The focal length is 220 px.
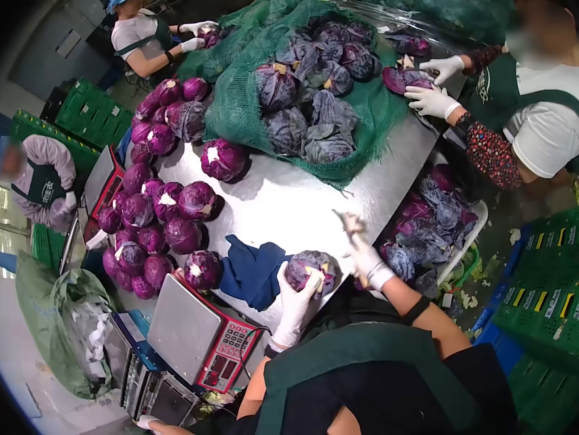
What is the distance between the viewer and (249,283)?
22.17 inches

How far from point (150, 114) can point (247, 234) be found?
2.284 ft

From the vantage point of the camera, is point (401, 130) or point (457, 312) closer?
point (401, 130)

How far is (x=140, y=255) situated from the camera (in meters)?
0.60

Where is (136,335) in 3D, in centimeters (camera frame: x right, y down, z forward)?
(-54.9, 41.5, 56.9)

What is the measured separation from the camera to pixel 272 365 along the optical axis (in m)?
0.28

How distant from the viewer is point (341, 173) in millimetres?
527

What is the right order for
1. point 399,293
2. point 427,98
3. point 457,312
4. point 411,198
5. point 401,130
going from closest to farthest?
1. point 399,293
2. point 427,98
3. point 401,130
4. point 411,198
5. point 457,312

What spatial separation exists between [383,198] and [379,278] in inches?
9.10

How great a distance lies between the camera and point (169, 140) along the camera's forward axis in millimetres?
723

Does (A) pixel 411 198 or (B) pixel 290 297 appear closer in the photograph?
(B) pixel 290 297

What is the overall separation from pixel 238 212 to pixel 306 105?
0.37 m

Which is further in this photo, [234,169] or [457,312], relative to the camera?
[457,312]

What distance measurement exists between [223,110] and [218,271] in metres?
0.43

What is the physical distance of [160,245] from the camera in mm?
655

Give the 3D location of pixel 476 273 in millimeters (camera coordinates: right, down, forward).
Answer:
(1213, 373, 1039)

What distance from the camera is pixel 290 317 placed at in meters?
0.43

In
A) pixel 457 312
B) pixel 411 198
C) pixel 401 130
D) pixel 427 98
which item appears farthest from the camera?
pixel 457 312

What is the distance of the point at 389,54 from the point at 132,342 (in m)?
1.38

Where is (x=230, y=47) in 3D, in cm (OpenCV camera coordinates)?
(-25.2, -68.3, 68.6)

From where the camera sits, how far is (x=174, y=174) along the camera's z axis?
0.76 metres

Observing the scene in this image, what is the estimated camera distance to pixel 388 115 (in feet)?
1.87

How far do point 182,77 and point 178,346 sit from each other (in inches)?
41.14
